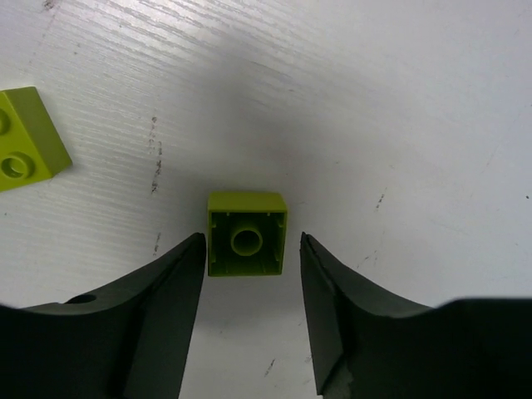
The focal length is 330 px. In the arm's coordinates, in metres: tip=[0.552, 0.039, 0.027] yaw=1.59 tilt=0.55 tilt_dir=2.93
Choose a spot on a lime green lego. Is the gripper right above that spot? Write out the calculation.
Lime green lego: at (246, 220)
Where the gripper would land: (252, 240)
Offset right in the picture ≈ -0.003 m
Offset up in the picture ≈ 0.014 m
Picture right, in the arm's axes = (cos(yaw), sin(yaw)) = (cos(1.59), sin(1.59)) = (-0.019, 1.000)
Picture up, in the arm's axes = (-sin(yaw), cos(yaw)) = (-1.000, -0.019)
Move = offset right × picture right + offset up × picture up = -0.003 × (-0.019, 1.000) + 0.014 × (-1.000, -0.019) = (-0.014, -0.003) m
Target = tip + move = (0.552, 0.039) + (-0.014, -0.003) = (0.538, 0.036) m
Length of the move = √((-0.014)² + (-0.003)²) = 0.014 m
Lined up (within 0.02 m)? 0.014 < 0.02, so yes
